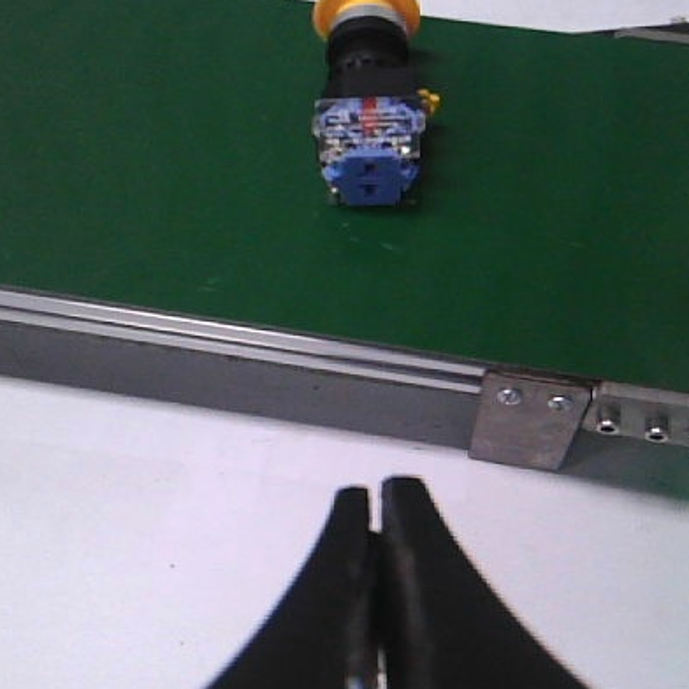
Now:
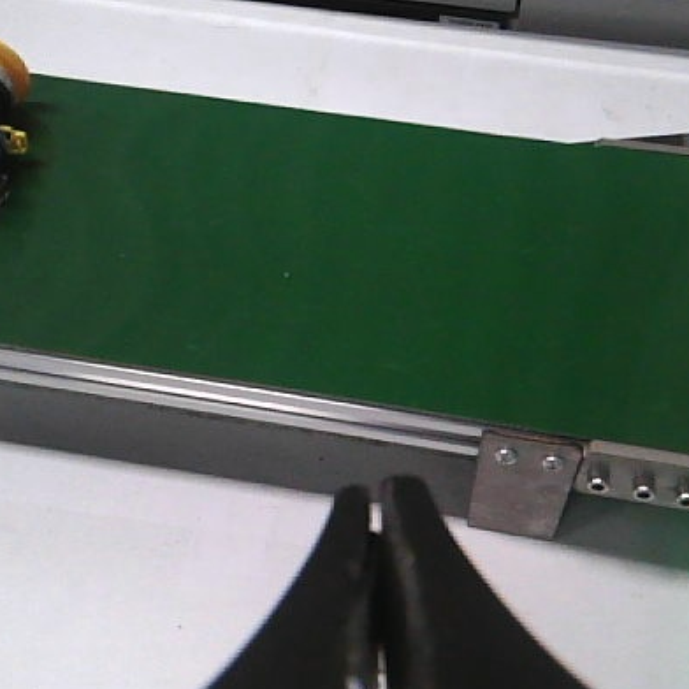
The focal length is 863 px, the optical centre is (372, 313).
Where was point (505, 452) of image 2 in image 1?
[508, 392]
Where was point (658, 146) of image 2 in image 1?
[684, 37]
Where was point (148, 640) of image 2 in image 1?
[140, 579]
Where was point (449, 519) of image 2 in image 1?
[450, 449]
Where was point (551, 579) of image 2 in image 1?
[555, 511]
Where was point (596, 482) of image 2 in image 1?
[606, 424]
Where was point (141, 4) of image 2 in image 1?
out of view
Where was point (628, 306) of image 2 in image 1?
[646, 227]
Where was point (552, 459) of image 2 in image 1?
[559, 400]
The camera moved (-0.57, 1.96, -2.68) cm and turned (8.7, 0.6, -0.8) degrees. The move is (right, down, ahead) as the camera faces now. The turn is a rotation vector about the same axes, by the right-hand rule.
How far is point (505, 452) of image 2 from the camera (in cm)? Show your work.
Match in image 1: (508, 392)
Lens distortion: small
Corrected for the turn = (508, 392) rotated by (-8.7, -0.6, 0.8) degrees = (500, 529)
Disparity in y = 529 - 452 = 77 px
Pixels from centre = 529 - 313 = 216 px
Depth = (focal length × move down - pixels from centre × move ahead) / disparity = (863 × 1.96 - 216 × (-2.68)) / 77 = (1691.48 - (-578.88)) / 77 = 2270.36 / 77 = 29.5 cm
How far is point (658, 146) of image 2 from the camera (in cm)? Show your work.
Match in image 1: (684, 37)
Lens distortion: small
Corrected for the turn = (684, 37) rotated by (-8.7, -0.6, 0.8) degrees = (666, 181)
Disparity in y = 181 - 146 = 35 px
Pixels from centre = 181 - 313 = -132 px
Depth = (focal length × move down - pixels from centre × move ahead) / disparity = (863 × 1.96 - (-132) × (-2.68)) / 35 = (1691.48 - 353.76) / 35 = 1337.72 / 35 = 38.2 cm
